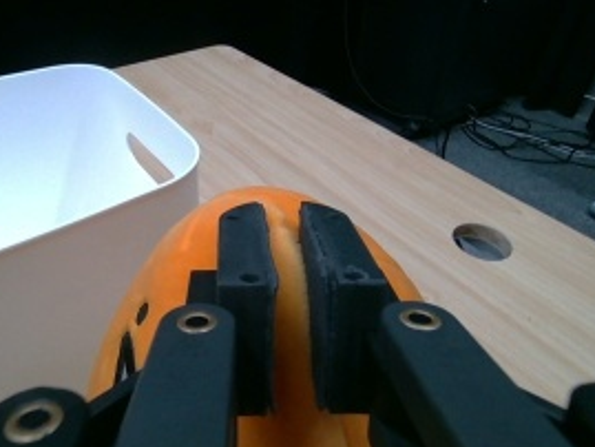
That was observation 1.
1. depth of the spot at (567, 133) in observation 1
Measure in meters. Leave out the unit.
2.04
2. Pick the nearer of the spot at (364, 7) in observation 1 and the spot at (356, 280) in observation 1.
spot at (356, 280) in observation 1
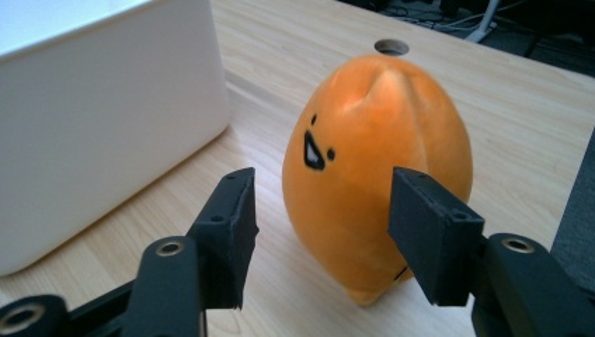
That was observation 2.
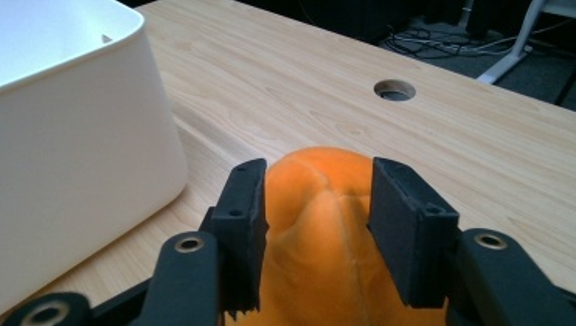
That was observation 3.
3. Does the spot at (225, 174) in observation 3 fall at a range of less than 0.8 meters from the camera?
yep
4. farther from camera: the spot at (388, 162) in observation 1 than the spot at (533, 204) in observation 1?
nope
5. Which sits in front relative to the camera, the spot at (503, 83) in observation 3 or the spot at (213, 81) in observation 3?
spot at (213, 81) in observation 3
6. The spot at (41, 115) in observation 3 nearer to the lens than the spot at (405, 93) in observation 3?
yep
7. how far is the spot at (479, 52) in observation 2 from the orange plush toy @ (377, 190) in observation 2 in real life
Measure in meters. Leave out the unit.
0.42
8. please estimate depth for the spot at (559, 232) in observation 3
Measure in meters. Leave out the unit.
0.26
